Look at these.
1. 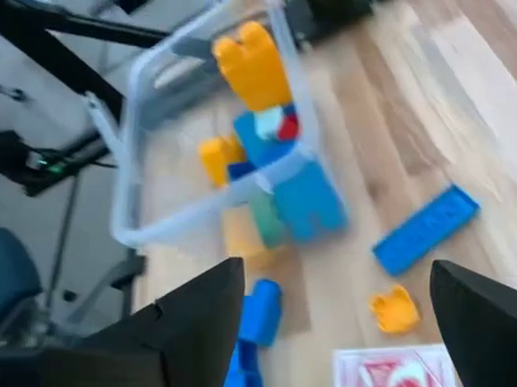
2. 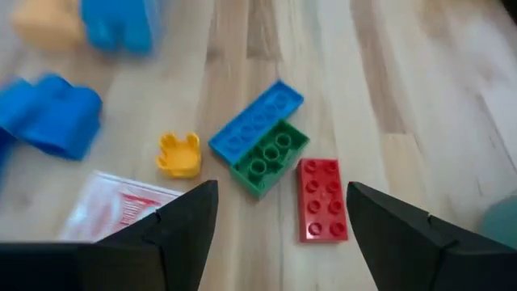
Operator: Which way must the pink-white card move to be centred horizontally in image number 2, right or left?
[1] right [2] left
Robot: 1
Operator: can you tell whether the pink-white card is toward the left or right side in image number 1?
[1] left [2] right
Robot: 2
